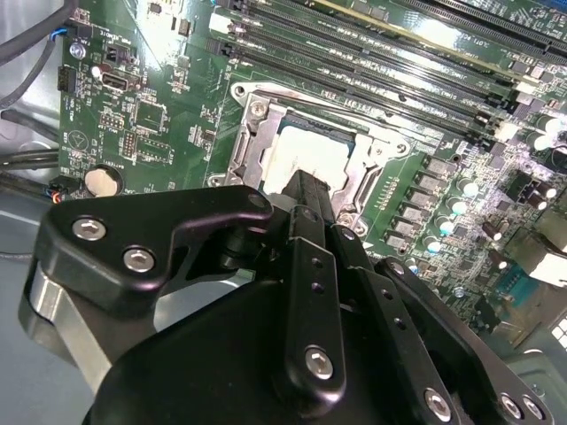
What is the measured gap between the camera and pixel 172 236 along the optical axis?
0.080 metres

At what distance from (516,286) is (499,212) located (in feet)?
0.174

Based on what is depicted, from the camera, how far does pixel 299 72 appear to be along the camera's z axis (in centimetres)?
18.2

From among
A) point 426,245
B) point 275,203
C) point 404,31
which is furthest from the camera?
point 426,245

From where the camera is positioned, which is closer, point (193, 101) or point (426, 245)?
point (193, 101)

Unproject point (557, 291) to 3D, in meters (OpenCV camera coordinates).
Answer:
(0.162, 0.048, 0.204)

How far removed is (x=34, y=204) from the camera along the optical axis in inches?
9.51

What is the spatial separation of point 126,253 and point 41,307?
0.87 inches

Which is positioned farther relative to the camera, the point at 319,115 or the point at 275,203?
the point at 319,115

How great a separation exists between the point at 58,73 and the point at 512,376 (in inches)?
9.25

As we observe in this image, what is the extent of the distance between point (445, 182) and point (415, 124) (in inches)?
1.59

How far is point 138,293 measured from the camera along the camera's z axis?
6.6cm

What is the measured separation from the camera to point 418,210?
0.681ft

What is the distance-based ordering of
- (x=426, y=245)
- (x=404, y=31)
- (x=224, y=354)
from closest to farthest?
(x=224, y=354)
(x=404, y=31)
(x=426, y=245)

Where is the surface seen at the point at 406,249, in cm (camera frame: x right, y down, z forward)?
(8.1, 2.5, 22.7)

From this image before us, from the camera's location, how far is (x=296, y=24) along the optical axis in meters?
0.172

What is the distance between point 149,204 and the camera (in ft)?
0.281

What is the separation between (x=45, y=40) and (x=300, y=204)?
183 mm

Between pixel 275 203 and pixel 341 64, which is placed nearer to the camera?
pixel 275 203

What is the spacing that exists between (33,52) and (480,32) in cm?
24.2

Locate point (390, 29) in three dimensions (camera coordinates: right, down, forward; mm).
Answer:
(53, -89, 171)

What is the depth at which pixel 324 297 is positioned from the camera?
0.081m

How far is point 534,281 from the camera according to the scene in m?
0.217
